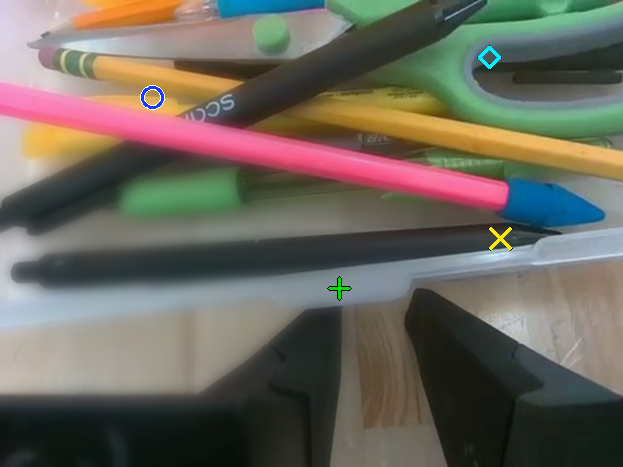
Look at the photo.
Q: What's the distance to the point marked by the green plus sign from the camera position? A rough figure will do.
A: 4 inches, roughly.
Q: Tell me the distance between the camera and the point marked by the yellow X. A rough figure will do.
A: Estimated at 4 inches.
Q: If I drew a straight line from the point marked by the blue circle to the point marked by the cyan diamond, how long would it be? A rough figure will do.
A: About 3 inches apart.
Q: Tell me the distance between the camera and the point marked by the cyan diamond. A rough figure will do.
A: It's roughly 4 inches from the lens.
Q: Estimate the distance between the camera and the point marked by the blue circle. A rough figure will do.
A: The camera is 4 inches from the point marked by the blue circle.
